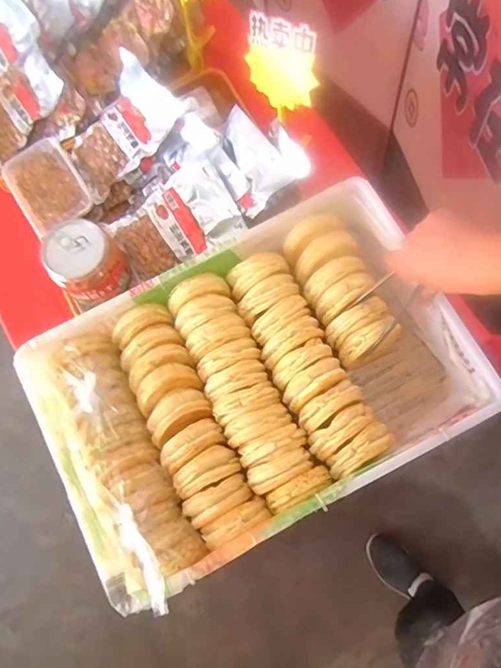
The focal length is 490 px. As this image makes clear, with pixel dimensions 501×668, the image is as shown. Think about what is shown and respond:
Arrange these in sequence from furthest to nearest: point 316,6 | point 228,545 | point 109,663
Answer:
point 109,663 → point 316,6 → point 228,545

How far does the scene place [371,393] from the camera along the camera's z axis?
77.8cm

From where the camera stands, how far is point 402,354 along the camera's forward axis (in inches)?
31.55

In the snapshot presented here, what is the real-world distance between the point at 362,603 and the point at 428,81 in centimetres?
141.2

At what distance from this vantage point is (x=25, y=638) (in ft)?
4.824

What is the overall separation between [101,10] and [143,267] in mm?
531

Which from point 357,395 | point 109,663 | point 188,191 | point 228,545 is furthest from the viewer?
point 109,663

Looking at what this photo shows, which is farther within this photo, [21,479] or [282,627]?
[21,479]

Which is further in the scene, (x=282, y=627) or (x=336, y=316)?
(x=282, y=627)

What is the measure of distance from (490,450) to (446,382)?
0.822 m

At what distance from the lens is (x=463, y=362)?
0.695 metres

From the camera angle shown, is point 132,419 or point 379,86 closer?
point 132,419

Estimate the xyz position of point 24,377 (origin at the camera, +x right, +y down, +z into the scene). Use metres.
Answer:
(-0.322, 0.064, 0.720)

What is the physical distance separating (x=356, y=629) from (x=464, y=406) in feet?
3.289

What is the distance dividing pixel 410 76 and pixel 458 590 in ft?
4.581

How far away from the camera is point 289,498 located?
2.131ft

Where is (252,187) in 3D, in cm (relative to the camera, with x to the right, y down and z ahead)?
(0.6, -24.0, 83.0)

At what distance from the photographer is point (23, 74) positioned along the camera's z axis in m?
0.984

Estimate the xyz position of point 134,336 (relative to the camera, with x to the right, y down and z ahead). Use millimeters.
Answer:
(-178, 5, 772)

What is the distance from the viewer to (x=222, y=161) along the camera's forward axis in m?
0.830

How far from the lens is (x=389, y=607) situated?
1.392m

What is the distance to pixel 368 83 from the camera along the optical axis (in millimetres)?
1310

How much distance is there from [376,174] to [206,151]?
823 millimetres
